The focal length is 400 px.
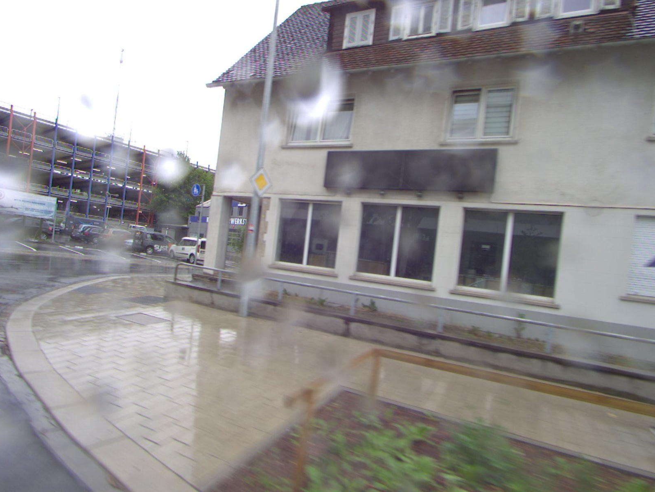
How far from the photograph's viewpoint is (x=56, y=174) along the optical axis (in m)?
54.8

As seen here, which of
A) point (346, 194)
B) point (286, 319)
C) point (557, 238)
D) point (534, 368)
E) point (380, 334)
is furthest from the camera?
point (346, 194)

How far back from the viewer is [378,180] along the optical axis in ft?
36.4

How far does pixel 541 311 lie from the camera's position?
946 centimetres

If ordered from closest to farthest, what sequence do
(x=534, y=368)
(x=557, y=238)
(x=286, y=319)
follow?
(x=534, y=368) < (x=286, y=319) < (x=557, y=238)

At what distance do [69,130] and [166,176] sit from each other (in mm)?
14430

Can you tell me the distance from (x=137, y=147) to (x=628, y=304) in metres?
68.5

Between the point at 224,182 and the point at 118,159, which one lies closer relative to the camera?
the point at 224,182

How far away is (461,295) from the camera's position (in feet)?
33.4

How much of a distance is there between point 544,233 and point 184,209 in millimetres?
64549

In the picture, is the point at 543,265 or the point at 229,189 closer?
the point at 543,265

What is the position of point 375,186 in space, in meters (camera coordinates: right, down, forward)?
(1.29, -1.54, 11.11)

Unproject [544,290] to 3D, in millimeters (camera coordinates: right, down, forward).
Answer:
(4985, 990, 9604)

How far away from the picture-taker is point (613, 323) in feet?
29.3

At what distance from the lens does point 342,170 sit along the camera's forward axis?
455 inches

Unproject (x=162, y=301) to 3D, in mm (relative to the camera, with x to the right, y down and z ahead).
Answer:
(-3567, 1154, 8503)

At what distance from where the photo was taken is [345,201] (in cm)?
1158

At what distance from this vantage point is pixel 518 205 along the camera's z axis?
387 inches

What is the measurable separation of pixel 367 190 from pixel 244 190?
13.8 ft

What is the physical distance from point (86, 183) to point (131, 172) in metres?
7.50

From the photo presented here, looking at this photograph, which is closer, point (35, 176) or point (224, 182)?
point (224, 182)

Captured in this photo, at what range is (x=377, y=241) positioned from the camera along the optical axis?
16288 mm

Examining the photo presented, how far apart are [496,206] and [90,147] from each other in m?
70.0
